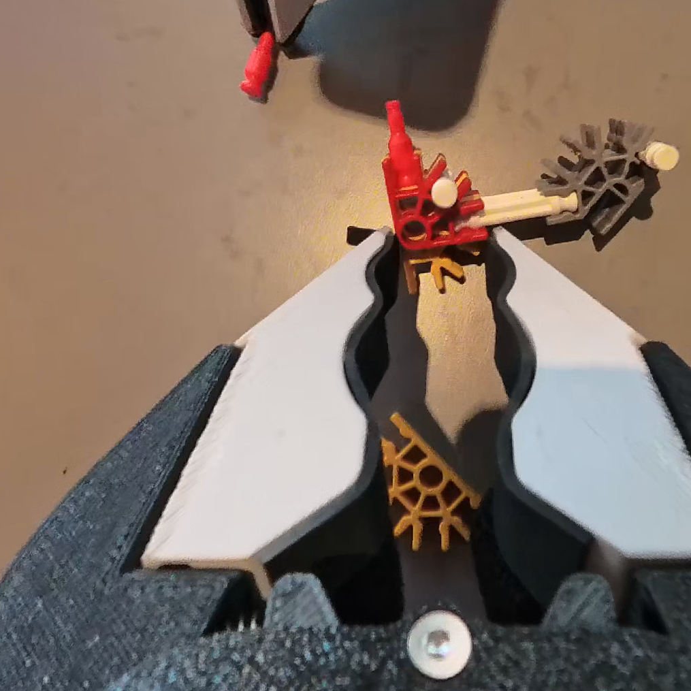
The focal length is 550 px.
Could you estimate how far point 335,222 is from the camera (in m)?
0.162

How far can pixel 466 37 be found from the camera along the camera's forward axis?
15.4cm

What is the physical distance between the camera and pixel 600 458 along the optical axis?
7.0 centimetres

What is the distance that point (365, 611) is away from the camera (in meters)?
0.158

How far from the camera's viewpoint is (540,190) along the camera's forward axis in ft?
0.436

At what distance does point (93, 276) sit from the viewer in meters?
0.178

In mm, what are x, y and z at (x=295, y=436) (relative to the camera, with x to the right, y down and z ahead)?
(-5, 12, 82)

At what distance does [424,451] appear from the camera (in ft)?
0.493

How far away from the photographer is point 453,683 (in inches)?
2.11

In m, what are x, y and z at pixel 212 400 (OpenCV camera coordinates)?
(-0.018, 0.008, 0.090)

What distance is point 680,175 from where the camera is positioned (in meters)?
0.140

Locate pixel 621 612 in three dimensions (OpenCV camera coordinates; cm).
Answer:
(3.3, 3.1, 6.3)

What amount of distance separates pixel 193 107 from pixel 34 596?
144 millimetres
